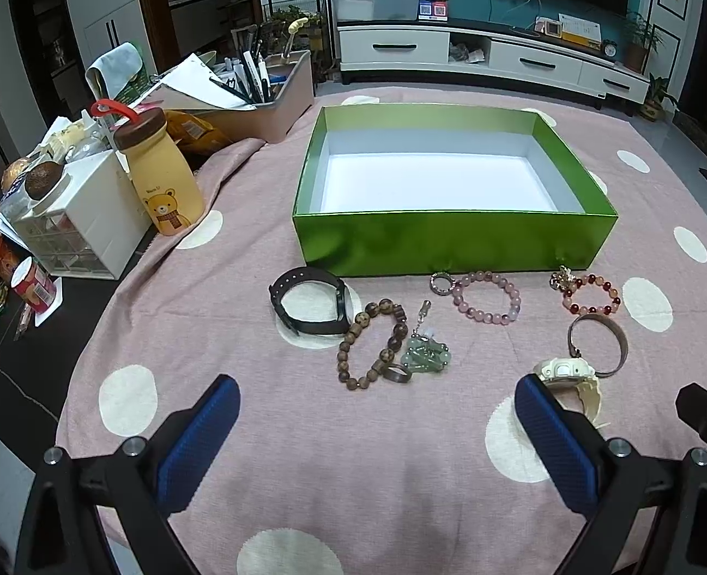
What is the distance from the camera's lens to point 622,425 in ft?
0.602

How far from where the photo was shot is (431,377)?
233 millimetres

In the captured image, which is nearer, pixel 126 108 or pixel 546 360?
pixel 546 360

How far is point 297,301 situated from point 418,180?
202mm

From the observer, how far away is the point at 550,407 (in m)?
0.082

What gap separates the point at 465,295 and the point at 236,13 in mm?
4009

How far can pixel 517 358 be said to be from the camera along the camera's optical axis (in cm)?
23.3

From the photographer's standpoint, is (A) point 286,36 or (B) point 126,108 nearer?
(B) point 126,108

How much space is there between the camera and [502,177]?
0.367 meters

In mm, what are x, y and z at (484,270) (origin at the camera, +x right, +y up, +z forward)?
(116, 15, 281)

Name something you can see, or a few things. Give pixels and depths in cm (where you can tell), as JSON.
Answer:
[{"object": "brown bead bracelet", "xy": [370, 344]}, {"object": "metal bangle", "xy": [597, 344]}, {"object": "jade charm", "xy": [424, 354], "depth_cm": 23.6}, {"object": "empty green box", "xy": [452, 248], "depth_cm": 25.9}, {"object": "yellow bear bottle", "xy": [160, 174], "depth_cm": 29.9}, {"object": "black watch", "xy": [310, 301], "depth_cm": 28.2}]

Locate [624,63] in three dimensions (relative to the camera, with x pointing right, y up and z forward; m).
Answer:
(1.787, 1.510, 1.292)

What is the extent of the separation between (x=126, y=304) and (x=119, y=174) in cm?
15.1

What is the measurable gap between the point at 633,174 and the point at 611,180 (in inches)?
3.06

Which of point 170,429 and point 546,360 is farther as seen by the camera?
point 546,360

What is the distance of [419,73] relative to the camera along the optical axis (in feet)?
5.239

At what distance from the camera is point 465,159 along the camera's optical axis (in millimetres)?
391

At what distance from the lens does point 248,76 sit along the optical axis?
0.416 m
